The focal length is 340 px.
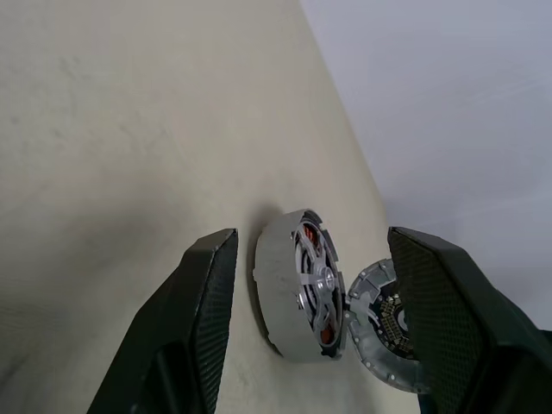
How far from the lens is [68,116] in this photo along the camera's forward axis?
0.11 metres

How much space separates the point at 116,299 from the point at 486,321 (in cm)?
10.0

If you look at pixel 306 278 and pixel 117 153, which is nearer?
pixel 117 153

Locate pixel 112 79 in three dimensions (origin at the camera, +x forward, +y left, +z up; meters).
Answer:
(0.134, 0.065, 0.051)

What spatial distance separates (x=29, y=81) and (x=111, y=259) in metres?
0.06

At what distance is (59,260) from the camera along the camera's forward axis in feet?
0.31

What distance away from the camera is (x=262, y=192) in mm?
234

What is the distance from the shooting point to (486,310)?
0.204 feet

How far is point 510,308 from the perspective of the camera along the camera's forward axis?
2.49 inches

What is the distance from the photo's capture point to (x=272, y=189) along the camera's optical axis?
25.1 cm

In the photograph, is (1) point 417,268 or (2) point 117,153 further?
(2) point 117,153

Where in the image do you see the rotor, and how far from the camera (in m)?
[316, 279], 0.203 m

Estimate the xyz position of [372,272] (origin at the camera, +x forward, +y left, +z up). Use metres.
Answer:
(0.245, -0.069, -0.045)

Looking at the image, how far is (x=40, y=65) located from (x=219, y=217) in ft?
0.32

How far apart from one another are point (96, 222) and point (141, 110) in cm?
5.8

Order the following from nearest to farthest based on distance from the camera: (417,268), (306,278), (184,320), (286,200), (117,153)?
1. (184,320)
2. (417,268)
3. (117,153)
4. (306,278)
5. (286,200)

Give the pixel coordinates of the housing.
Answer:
(297, 297)

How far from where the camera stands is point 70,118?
0.368 ft

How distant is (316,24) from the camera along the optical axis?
58.6cm
